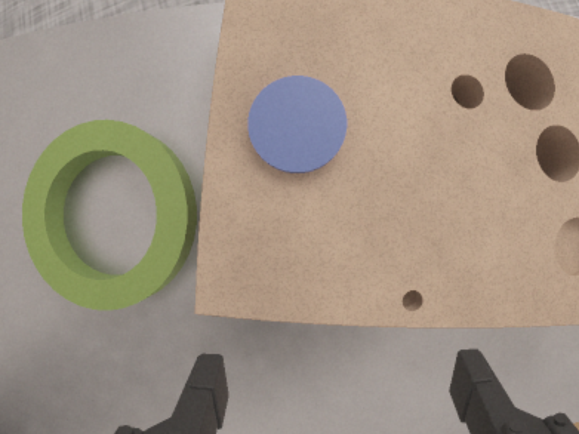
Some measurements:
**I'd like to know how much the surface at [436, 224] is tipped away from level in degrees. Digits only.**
0

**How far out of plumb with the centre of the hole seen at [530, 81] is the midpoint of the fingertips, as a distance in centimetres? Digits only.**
16.7

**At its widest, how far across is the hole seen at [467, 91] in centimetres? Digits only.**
1.8

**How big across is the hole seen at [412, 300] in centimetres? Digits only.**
1.0

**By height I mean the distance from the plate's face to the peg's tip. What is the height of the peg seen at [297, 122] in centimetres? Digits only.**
0.7

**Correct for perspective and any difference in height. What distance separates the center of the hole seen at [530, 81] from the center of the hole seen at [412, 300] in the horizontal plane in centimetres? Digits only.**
13.1

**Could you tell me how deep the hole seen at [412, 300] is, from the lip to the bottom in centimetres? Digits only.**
1.1

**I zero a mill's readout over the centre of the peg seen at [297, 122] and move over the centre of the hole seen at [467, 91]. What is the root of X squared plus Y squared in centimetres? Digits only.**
8.7

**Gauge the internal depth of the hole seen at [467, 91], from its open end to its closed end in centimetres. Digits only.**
3.4

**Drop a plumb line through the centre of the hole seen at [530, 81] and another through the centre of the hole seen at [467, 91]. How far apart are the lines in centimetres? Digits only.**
3.9

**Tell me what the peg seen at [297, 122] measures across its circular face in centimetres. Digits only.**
4.5

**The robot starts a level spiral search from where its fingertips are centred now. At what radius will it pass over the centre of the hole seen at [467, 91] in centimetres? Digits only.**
13.8

